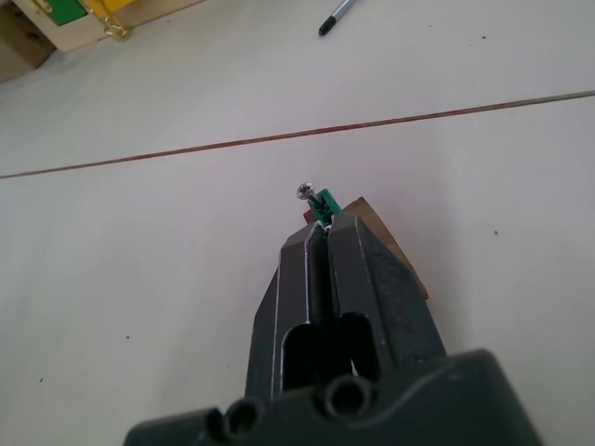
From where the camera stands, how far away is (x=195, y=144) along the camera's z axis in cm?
20.8

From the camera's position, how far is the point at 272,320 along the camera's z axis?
6.9cm

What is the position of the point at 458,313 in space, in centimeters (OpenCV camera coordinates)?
(4.5, 2.6, 10.1)

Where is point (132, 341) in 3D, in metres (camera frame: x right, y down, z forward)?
(-0.066, 0.049, 0.146)

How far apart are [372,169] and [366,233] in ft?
0.225

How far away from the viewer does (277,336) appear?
0.065 m

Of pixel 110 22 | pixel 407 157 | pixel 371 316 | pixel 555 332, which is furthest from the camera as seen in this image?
pixel 110 22

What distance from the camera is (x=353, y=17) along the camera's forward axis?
214 mm

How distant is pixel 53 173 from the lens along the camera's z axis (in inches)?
10.46

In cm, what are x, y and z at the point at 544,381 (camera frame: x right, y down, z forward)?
(5.9, 3.8, 8.7)

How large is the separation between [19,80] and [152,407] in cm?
49.5

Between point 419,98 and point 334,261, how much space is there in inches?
4.31

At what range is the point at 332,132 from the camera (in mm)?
164

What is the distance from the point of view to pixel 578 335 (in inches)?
3.51

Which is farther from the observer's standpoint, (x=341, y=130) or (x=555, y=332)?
(x=341, y=130)

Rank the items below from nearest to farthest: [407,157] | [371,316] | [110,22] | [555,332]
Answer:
[371,316], [555,332], [407,157], [110,22]

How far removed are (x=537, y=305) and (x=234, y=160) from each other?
140 millimetres

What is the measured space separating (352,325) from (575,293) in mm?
69

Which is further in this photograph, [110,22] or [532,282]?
[110,22]

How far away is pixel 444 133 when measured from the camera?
0.139 meters

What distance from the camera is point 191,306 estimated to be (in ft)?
0.473

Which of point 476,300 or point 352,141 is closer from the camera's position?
point 476,300

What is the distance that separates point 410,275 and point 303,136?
11.5 cm
